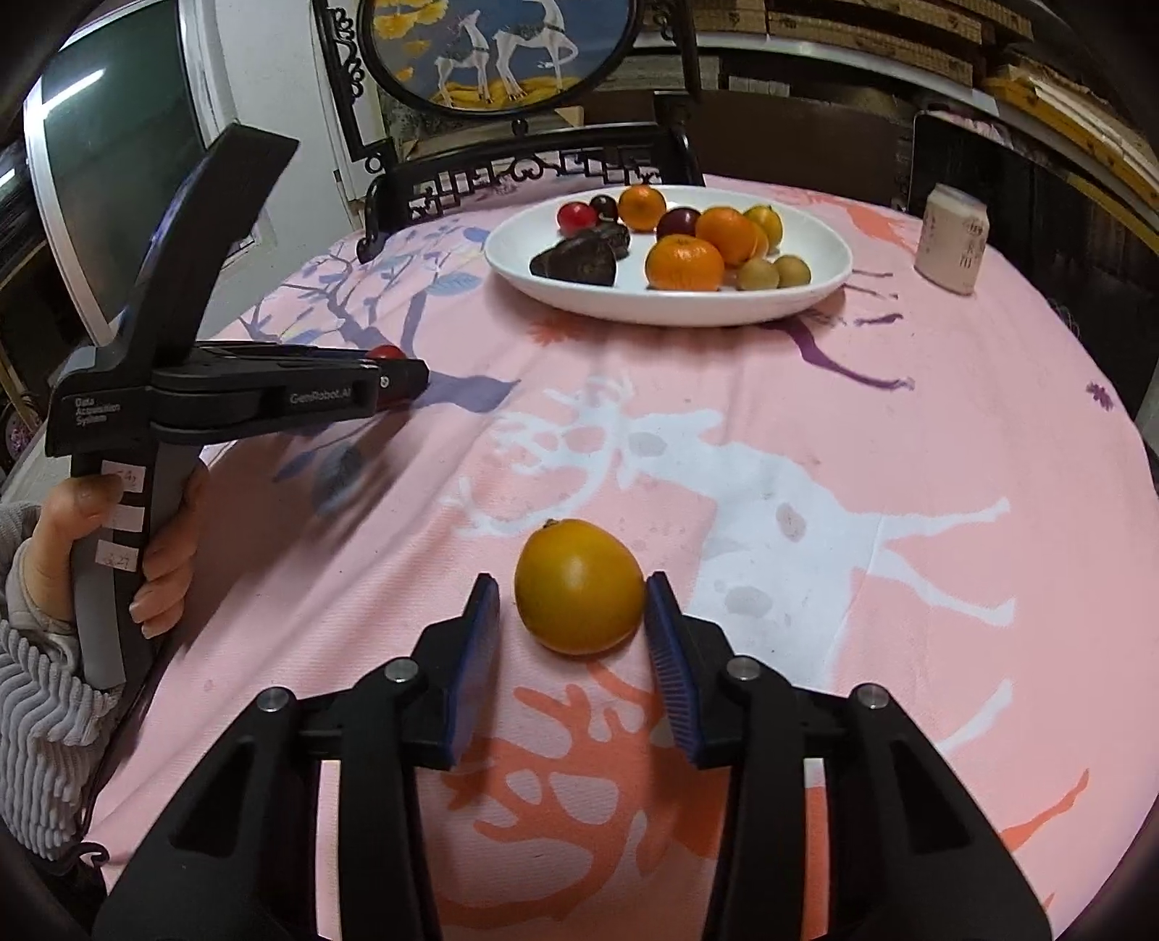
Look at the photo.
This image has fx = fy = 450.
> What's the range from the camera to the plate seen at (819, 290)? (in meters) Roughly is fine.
0.19
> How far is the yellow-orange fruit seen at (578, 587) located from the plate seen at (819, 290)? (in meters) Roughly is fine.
0.20
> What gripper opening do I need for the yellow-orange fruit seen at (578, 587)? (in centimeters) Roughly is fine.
4
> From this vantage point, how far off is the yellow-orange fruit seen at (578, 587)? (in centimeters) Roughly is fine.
11
